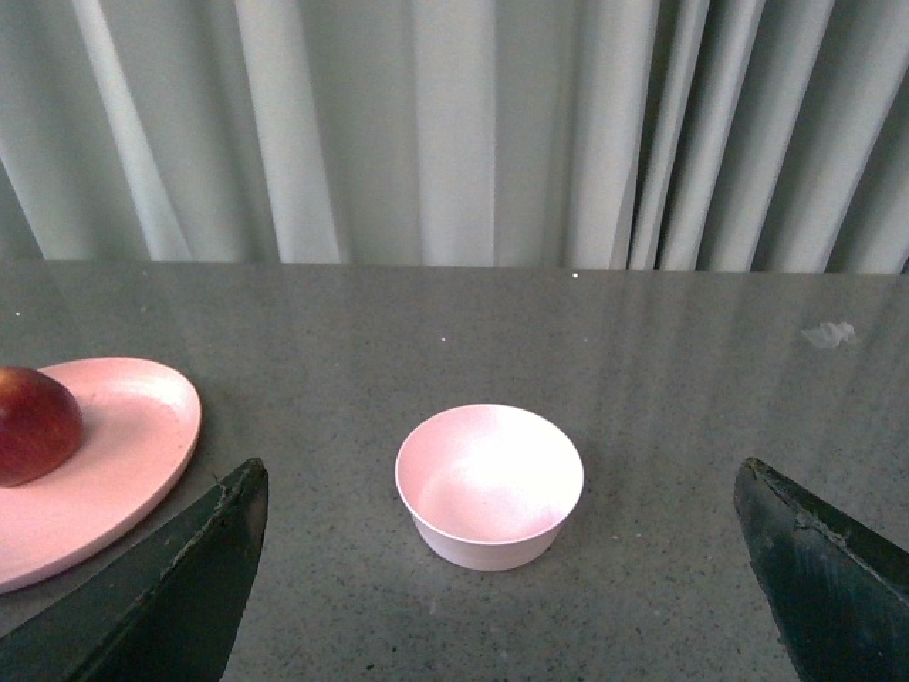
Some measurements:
**Question:** left or right of the gripper, the plate near (61, 517)?
**Answer:** Left.

**Question:** What advance is still needed to bring the fingertips level with the apple near (43, 426)? [centimeters]
**Answer:** Roughly 24.5 cm.

**Question:** Report the distance the plate near (61, 517) lies ahead of the fingertips along the gripper's heading. [centimeters]
**Answer:** Roughly 19.9 cm.

**Question:** Measure the gap from the fingertips to the bowl near (487, 475). [centimeters]
**Answer:** Roughly 33.1 cm.

**Question:** Does pointing the jaws straight at the plate near (61, 517) require an upward or a downward shift in the gripper camera image?
**Answer:** Down.

**Question:** For alignment with the apple near (43, 426), what lateral step should the arm take? [centimeters]
**Answer:** Left by 30.6 cm.

